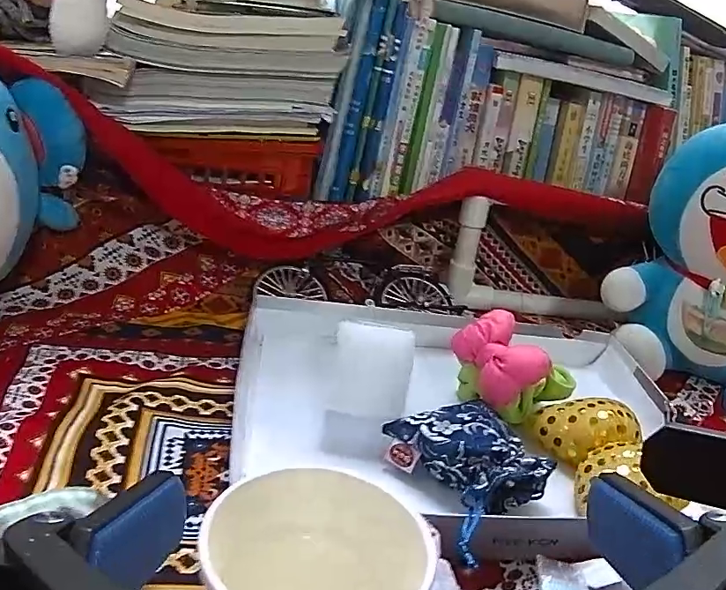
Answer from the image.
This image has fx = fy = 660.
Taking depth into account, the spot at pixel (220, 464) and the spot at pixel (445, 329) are 0.224 meters apart.
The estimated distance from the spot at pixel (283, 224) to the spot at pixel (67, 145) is 0.191 meters.
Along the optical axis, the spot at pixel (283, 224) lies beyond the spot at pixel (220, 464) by 0.189 meters.
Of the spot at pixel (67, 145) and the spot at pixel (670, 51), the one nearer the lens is the spot at pixel (67, 145).
